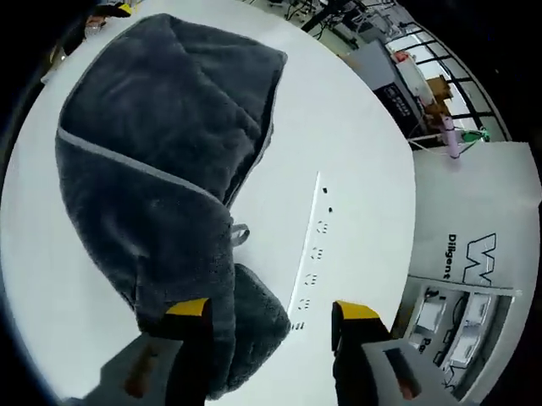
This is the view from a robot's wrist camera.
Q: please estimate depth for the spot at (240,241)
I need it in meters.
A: The camera is separated from the spot at (240,241) by 0.203 m.
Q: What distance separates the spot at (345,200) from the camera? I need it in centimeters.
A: From the lens, the spot at (345,200) is about 31.3 cm away.
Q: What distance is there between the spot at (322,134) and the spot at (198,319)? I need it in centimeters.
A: A string stretched from the spot at (322,134) to the spot at (198,319) would measure 31.7 cm.
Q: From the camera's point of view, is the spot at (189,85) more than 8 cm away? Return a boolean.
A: true
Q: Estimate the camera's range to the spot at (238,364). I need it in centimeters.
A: The spot at (238,364) is at a depth of 13.7 cm.
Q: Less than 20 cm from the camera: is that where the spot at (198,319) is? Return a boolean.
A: true
